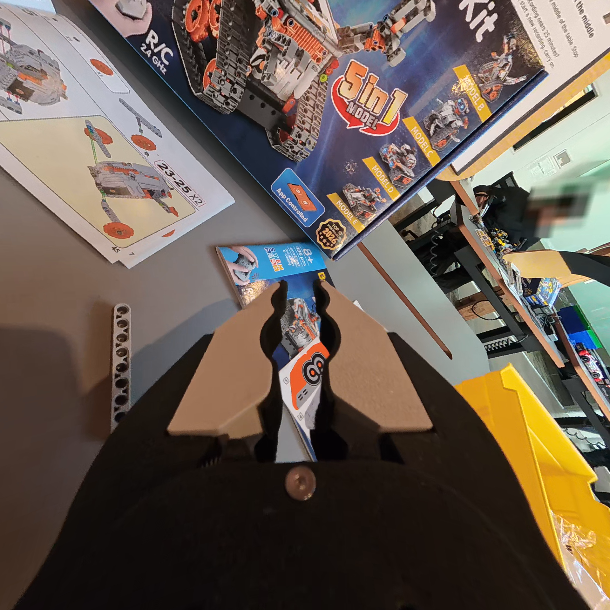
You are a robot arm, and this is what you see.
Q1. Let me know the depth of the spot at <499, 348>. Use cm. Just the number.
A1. 206

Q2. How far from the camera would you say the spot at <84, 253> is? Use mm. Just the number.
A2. 149

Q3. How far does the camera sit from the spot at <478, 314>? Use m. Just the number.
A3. 2.67

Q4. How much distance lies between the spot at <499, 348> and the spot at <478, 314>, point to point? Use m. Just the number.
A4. 0.70

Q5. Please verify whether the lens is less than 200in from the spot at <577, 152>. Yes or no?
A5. yes

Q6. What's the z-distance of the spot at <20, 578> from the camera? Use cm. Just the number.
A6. 9

